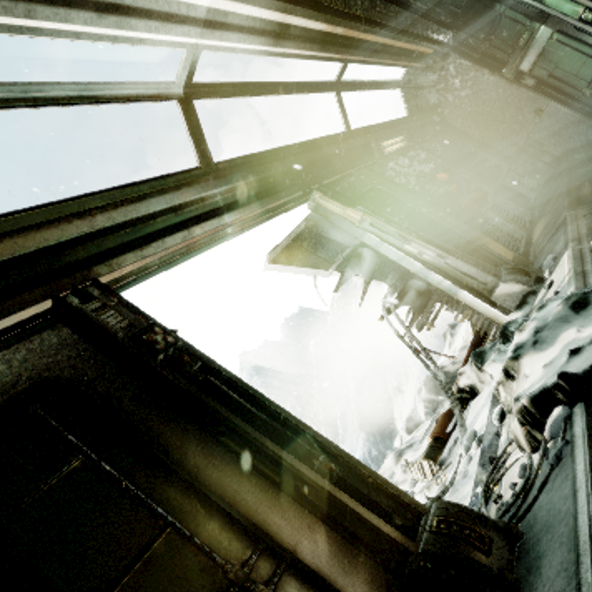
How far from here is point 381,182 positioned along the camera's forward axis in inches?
291

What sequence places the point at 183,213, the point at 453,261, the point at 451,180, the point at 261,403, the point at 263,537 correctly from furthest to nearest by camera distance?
the point at 451,180 → the point at 453,261 → the point at 183,213 → the point at 261,403 → the point at 263,537

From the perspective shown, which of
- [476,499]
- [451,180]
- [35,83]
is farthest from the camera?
[451,180]

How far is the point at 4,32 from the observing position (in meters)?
2.82

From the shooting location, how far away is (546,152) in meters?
11.7

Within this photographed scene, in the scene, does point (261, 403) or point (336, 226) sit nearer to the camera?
point (261, 403)

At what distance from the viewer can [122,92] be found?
385 cm

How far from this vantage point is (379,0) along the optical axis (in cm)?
762

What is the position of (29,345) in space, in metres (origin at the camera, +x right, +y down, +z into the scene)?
(-1.41, 0.25, 2.92)

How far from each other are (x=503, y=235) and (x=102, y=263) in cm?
656

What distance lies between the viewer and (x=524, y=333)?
378cm

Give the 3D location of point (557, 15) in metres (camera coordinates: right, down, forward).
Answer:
(5.90, -6.32, 11.22)

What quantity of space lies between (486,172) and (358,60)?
602 centimetres

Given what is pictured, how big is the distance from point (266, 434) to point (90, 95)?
2.56 meters

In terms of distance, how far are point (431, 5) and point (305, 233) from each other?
7.53m

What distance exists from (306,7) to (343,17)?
110cm

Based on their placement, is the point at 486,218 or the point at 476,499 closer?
the point at 476,499

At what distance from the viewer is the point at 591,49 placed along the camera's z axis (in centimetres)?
1160

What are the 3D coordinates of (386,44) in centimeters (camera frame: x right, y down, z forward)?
(148, -410, 824)

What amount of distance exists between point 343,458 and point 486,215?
6666mm

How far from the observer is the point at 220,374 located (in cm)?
305

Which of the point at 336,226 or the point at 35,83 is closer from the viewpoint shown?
the point at 35,83

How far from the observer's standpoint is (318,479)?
8.84ft
